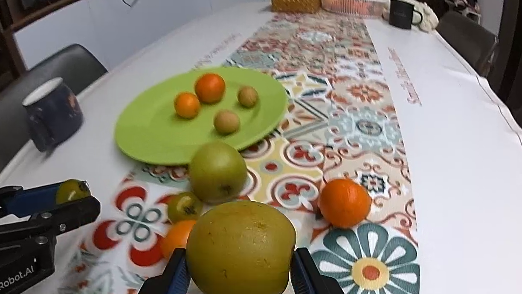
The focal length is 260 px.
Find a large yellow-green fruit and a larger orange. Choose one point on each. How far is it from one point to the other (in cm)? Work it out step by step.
Large yellow-green fruit: pixel (240, 246), depth ~ 9.8 cm
Larger orange: pixel (176, 239), depth ~ 17.4 cm
Difference across the image ~ 4.6 cm
Depth difference = 17.4 - 9.8 = 7.6 cm
Distance = sqrt(difference across the image**2 + depth difference**2) = sqrt(4.6**2 + 7.6**2) = 8.9 cm
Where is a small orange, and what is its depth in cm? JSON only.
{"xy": [344, 200], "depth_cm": 17.3}
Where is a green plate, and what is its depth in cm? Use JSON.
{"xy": [150, 133], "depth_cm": 30.6}
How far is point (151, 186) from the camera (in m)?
0.250
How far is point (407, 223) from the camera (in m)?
0.188
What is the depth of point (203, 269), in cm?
10.0
